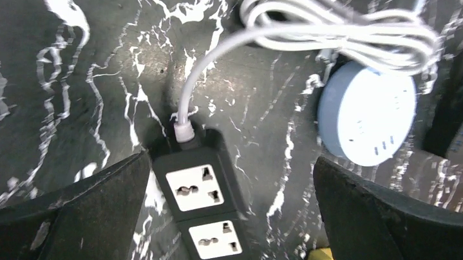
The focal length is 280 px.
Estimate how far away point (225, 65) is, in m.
0.228
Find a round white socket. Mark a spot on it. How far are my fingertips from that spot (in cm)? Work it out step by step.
Where the fingertips would meet: at (228, 158), depth ≈ 14.9 cm
Round white socket: at (368, 100), depth ≈ 26.5 cm
Ahead = object depth - fingertip depth = 26.5 - 14.9 = 11.6 cm
Right of the fingertips ≈ 13.1 cm
Down from the fingertips ≈ -4.2 cm
Total distance = √(ahead² + right² + down²) = √(11.6² + 13.1² + (-4.2)²) = 18.0 cm
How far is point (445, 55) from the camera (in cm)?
34.9
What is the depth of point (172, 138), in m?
0.215
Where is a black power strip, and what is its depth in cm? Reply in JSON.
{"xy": [193, 170], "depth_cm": 19.2}
